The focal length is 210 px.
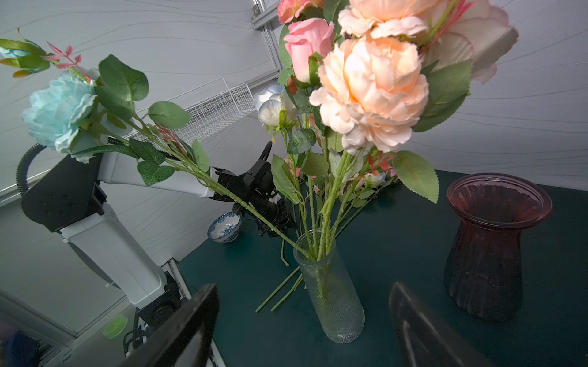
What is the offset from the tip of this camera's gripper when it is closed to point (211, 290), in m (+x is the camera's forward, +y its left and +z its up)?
(-0.001, 0.041, 0.003)

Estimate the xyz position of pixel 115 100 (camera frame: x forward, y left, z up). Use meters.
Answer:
(0.186, 0.168, 0.067)

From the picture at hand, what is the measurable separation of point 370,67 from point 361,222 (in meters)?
0.53

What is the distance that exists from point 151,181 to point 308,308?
0.40m

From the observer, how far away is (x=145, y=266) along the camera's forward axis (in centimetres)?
39.3

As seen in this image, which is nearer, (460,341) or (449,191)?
(460,341)

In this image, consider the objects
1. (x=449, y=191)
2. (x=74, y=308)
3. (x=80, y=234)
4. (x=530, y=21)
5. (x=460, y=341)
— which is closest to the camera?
(x=460, y=341)

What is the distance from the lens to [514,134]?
509 millimetres

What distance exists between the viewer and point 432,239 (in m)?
0.49

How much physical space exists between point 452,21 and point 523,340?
17.45 inches

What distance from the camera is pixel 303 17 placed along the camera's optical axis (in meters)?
0.25

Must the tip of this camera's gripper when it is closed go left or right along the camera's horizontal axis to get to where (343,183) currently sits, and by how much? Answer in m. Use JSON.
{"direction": "right", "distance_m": 0.044}

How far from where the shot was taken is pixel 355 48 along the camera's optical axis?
12.4cm

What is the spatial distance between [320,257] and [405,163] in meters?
0.17

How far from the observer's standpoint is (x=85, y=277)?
612 mm

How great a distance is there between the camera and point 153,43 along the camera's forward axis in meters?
0.64

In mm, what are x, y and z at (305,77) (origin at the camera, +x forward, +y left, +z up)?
(214, -6, 99)

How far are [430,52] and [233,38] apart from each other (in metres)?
0.85

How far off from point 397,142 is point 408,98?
2.6cm

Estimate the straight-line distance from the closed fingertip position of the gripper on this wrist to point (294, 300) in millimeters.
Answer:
432

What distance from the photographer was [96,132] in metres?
0.19

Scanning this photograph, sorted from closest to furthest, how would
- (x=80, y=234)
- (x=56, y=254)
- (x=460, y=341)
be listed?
(x=460, y=341) < (x=80, y=234) < (x=56, y=254)

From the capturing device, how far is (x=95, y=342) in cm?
55.4

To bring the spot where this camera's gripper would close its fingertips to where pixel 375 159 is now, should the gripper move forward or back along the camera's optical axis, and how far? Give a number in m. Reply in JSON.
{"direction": "forward", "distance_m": 0.101}

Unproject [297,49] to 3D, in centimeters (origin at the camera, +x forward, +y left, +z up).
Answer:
(20.3, 0.2, 12.0)

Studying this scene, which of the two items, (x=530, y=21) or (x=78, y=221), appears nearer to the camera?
(x=78, y=221)

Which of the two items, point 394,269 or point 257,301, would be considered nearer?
point 394,269
